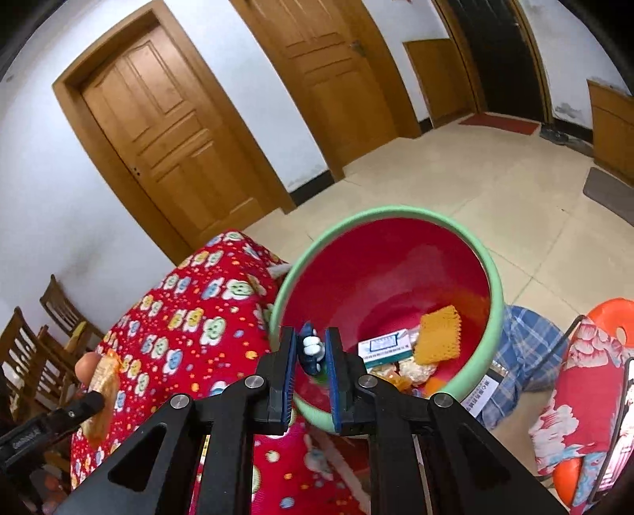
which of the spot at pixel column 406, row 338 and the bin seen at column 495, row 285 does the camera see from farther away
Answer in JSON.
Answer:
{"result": "spot at pixel column 406, row 338"}
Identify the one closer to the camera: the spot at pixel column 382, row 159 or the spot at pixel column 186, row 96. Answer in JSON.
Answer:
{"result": "spot at pixel column 186, row 96"}
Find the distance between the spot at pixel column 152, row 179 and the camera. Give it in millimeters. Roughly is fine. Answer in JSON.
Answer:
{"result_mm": 1450}
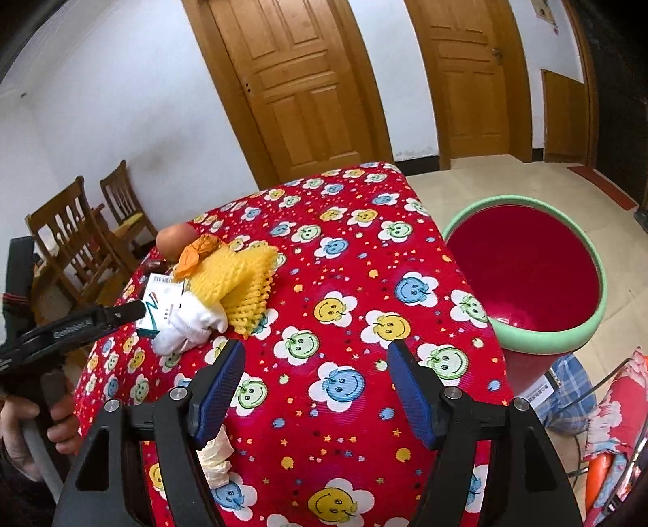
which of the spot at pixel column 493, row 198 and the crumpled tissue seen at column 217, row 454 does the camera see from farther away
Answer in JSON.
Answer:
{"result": "spot at pixel column 493, row 198"}
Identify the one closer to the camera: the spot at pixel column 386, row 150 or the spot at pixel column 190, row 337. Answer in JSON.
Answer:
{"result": "spot at pixel column 190, row 337"}
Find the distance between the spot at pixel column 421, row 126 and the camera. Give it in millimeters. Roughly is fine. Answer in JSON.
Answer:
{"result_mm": 1365}
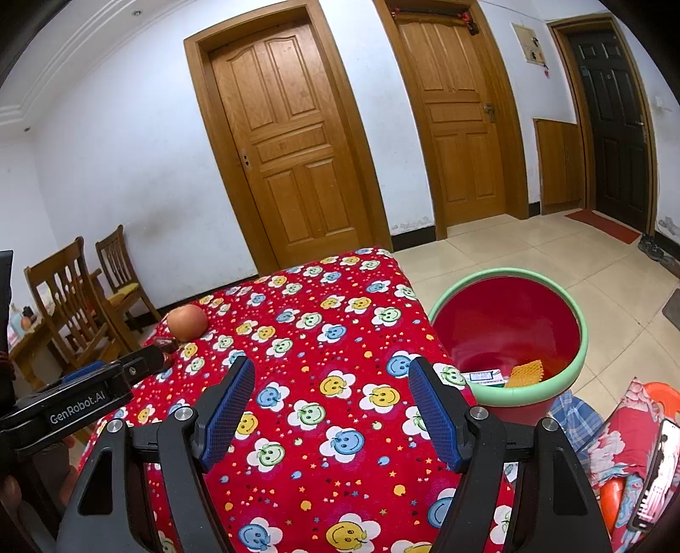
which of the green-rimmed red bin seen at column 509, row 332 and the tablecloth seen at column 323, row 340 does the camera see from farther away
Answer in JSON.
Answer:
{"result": "green-rimmed red bin"}
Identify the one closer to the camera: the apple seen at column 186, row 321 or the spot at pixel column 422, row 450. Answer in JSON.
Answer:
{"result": "spot at pixel column 422, row 450"}
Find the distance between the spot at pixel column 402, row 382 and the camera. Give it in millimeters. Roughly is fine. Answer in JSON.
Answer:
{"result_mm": 245}
